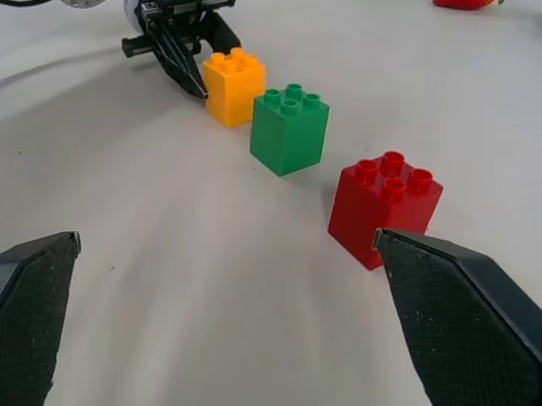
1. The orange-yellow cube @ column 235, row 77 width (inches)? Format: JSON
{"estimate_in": 1.6}
